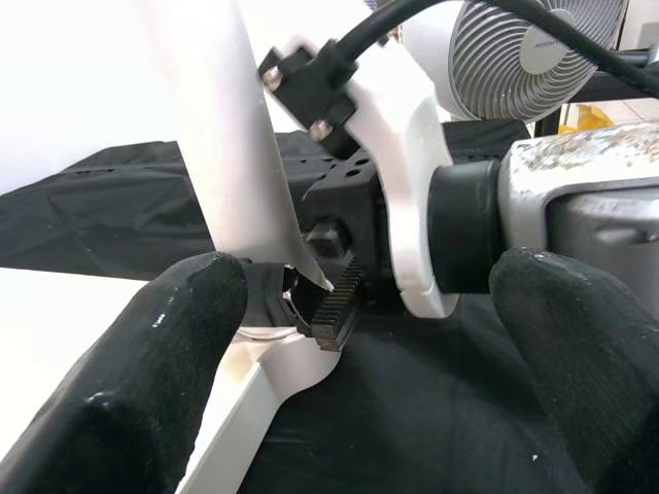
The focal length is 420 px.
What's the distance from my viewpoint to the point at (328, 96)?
From the lens, the point at (328, 96) is about 11.8 centimeters away.
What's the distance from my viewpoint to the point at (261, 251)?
From the lens, the point at (261, 251) is about 15.3 centimeters away.
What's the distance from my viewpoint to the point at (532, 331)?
From the lens, the point at (532, 331) is about 8.3 centimeters away.
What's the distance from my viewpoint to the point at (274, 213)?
From the lens, the point at (274, 213) is about 14.9 centimeters away.
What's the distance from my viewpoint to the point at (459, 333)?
From the lens, the point at (459, 333) is about 19.9 centimeters away.
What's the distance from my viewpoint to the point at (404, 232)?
From the lens, the point at (404, 232) is about 12.8 centimeters away.
